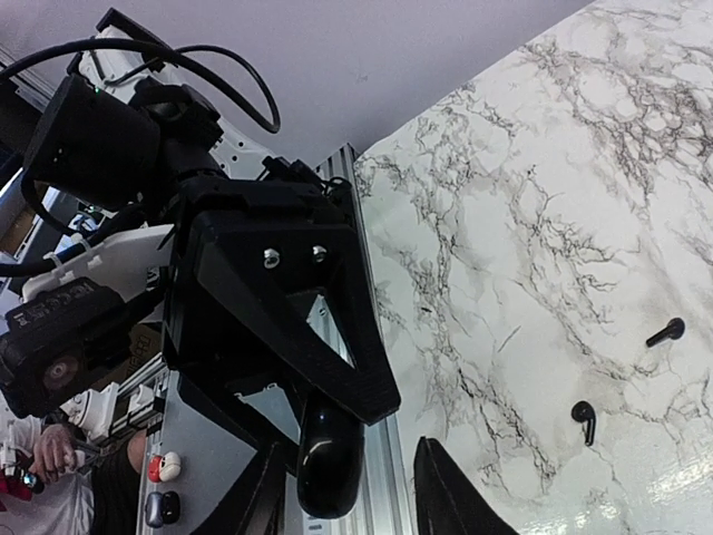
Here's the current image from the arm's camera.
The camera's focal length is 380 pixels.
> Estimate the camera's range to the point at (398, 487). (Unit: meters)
Approximately 0.292 m
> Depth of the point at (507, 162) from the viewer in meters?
Approximately 0.401 m
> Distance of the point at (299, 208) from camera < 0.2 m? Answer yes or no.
Yes
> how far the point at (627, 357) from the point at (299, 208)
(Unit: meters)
Approximately 0.250 m
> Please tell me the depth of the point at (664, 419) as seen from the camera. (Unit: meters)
Approximately 0.181 m
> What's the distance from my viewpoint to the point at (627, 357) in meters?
Approximately 0.222 m
